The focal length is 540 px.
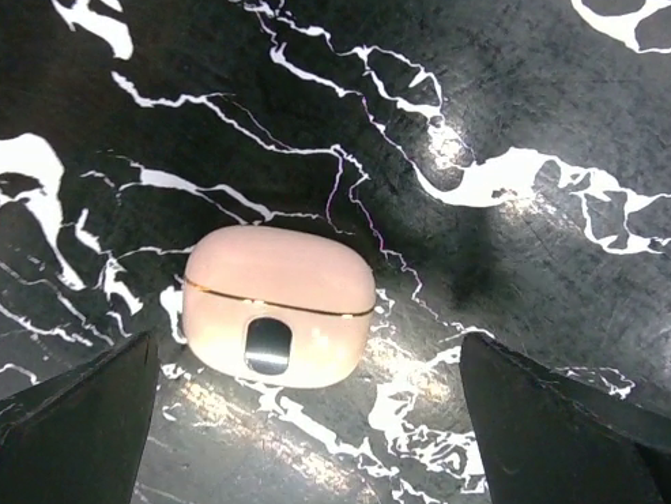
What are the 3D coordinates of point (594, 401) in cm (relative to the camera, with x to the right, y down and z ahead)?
(4.6, 2.7, 9.5)

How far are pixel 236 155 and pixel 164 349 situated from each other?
70 mm

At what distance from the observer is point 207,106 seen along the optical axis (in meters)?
0.145

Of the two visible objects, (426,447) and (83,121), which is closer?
(83,121)

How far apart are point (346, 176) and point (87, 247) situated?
0.272ft

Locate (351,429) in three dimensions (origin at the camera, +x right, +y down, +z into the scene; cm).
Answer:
(0.6, 6.1, 18.0)

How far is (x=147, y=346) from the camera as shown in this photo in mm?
139

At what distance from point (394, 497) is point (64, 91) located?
0.171 m

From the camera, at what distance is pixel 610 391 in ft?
0.556

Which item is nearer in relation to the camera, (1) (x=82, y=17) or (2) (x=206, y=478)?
(1) (x=82, y=17)

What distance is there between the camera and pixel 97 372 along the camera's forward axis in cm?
10.9

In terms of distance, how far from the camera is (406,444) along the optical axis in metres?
0.182

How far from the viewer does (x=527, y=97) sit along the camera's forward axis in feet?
0.459

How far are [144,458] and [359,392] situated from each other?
0.282 ft

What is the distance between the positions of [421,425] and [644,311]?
0.077 meters

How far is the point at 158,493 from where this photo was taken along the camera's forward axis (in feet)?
0.646

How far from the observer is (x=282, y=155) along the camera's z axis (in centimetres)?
14.9

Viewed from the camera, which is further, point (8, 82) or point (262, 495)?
point (262, 495)

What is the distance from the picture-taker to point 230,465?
0.622 ft

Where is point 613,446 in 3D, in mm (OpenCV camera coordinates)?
(39, 27, 75)

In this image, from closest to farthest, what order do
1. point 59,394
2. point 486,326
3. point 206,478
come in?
point 59,394, point 486,326, point 206,478

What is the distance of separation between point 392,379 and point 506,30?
10.5 cm

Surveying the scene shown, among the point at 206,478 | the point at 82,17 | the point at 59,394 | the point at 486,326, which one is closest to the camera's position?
the point at 59,394
